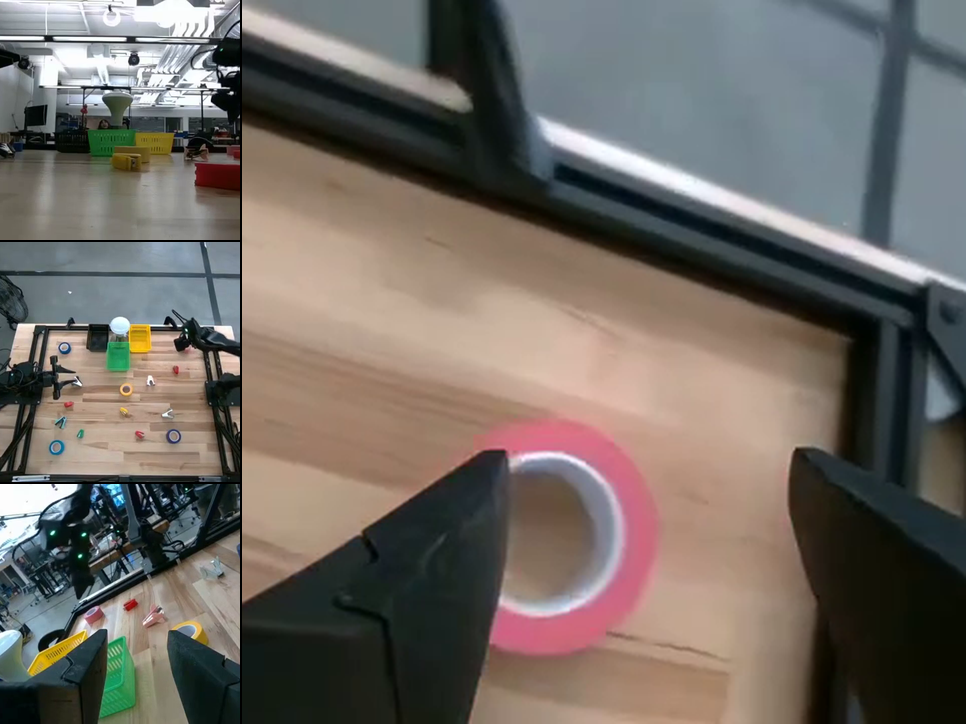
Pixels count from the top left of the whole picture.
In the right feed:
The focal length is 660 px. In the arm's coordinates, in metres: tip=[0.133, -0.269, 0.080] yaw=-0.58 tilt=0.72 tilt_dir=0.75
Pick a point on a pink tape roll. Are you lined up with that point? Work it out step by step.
Pink tape roll: at (558, 542)
Going straight down, the gripper lands at: (571, 525)
Offset right in the image ≈ -0.004 m
Offset up in the image ≈ -0.005 m
Image right, in the arm's axes = (cos(yaw), sin(yaw)) = (cos(-0.58), sin(-0.58)) = (0.836, -0.548)
Image up, in the arm's axes = (-sin(yaw), cos(yaw)) = (0.548, 0.836)
Move = offset right × image right + offset up × image up = -0.004 × (0.836, -0.548) + (-0.005) × (0.548, 0.836) = (-0.006, -0.002) m
Goal = tip + move = (0.133, -0.269) + (-0.006, -0.002) = (0.127, -0.271) m
Length of the move = √((-0.006)² + (-0.002)²) = 0.006 m
Lined up (within 0.02 m)? 0.006 < 0.02, so yes
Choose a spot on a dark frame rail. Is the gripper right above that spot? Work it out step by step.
Dark frame rail: at (707, 212)
Going straight down, the gripper lands at: (571, 525)
Offset right in the image ≈ 0.040 m
Offset up in the image ≈ 0.101 m
Image right, in the arm's axes = (cos(yaw), sin(yaw)) = (cos(-0.58), sin(-0.58)) = (0.836, -0.548)
Image up, in the arm's axes = (-sin(yaw), cos(yaw)) = (0.548, 0.836)
Move = offset right × image right + offset up × image up = 0.040 × (0.836, -0.548) + 0.101 × (0.548, 0.836) = (0.089, 0.063) m
Goal = tip + move = (0.133, -0.269) + (0.089, 0.063) = (0.222, -0.206) m
Length of the move = √(0.089² + 0.063²) = 0.109 m
Lined up (within 0.02 m)? 0.109 ≥ 0.02, so no
